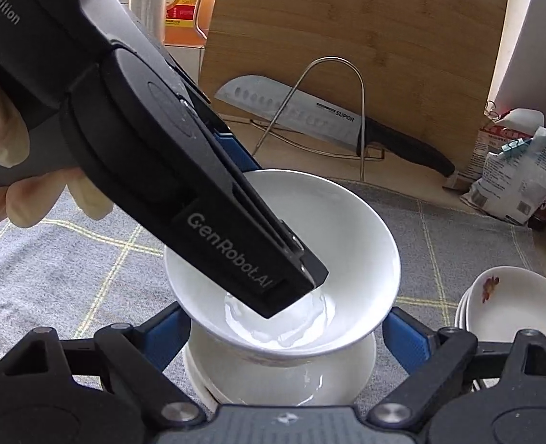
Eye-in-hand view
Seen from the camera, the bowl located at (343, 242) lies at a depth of 17.6 centimeters.
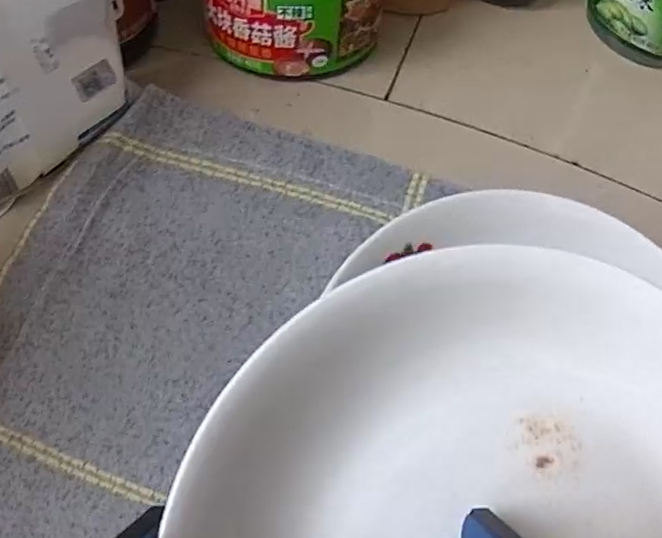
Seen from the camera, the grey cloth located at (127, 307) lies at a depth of 25.3 centimeters.
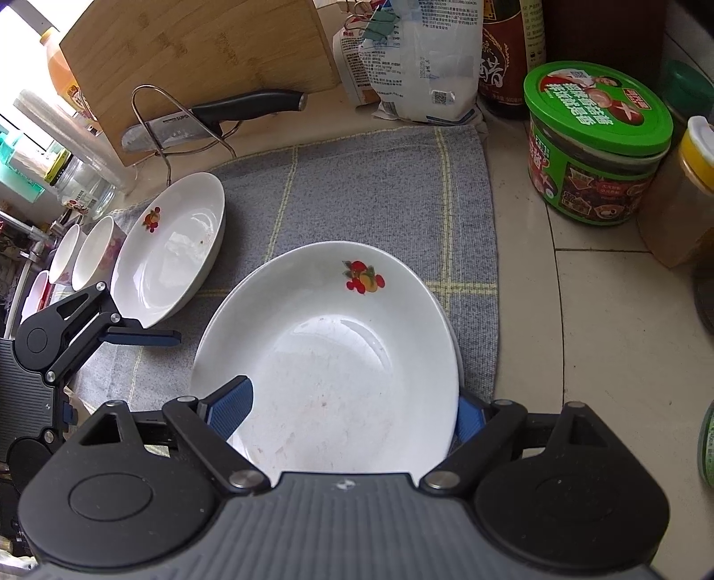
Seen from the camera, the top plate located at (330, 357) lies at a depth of 18.3 centimeters.
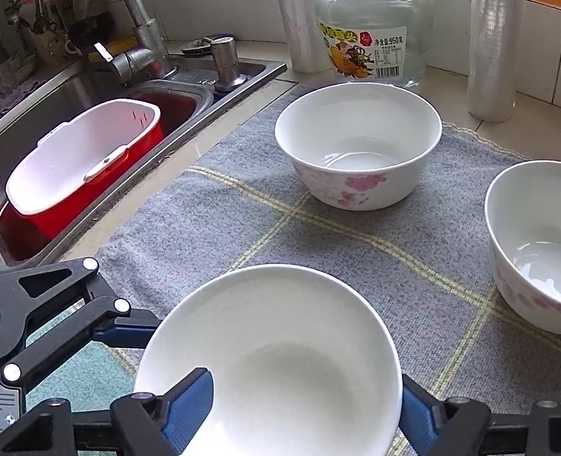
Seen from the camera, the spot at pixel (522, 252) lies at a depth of 22.2 centimeters.
